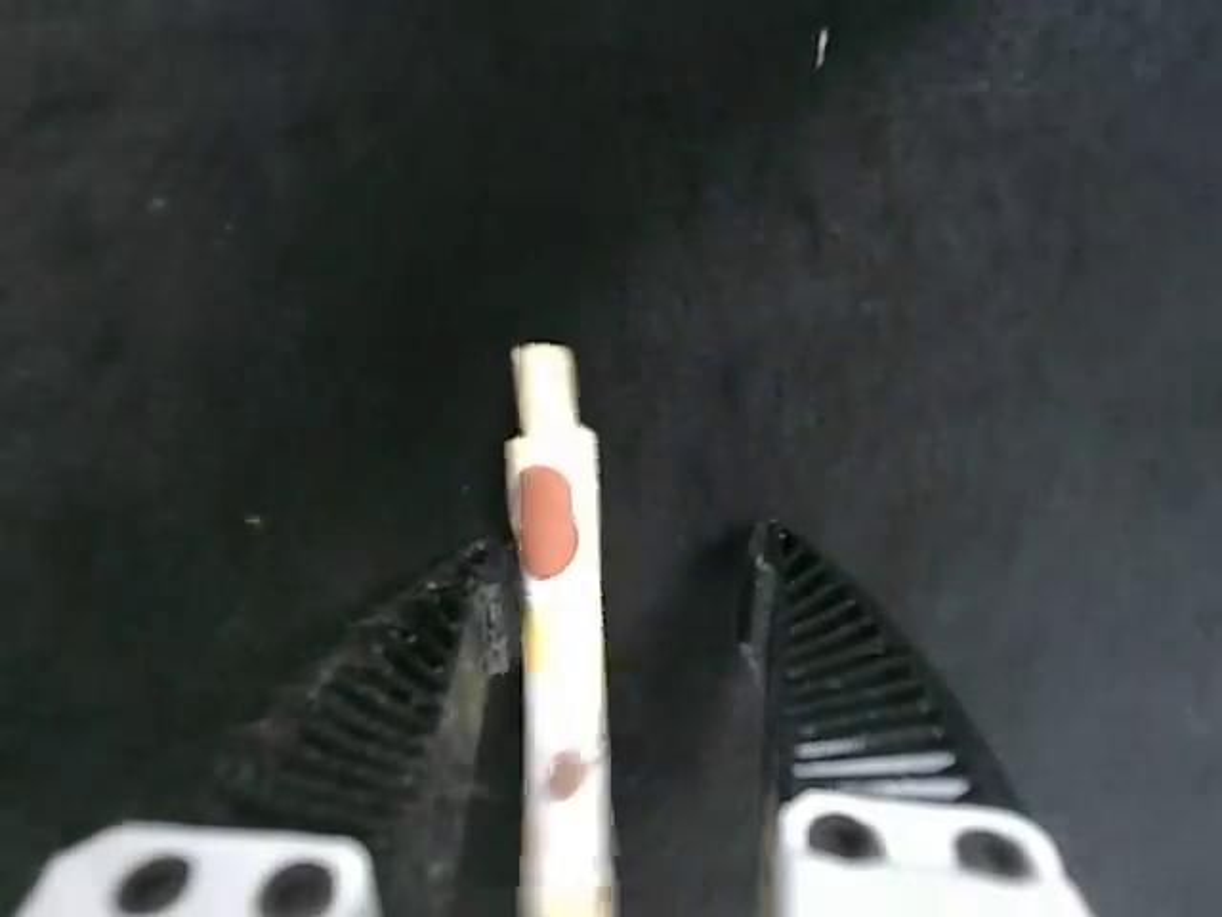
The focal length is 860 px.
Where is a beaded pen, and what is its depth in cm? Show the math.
Pixel: (552, 572)
Edge pixels: (524, 631), (603, 629)
Apparent size = √((603 - 524)² + (631 - 629)²) = 79 px
Physical size ≈ 1.2 cm
Distance from the camera = focal length × physical size / apparent size = 860 × 1.2 / 79 = 13.1 cm
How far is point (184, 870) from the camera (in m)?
0.074
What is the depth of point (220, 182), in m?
0.114
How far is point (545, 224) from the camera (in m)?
0.126
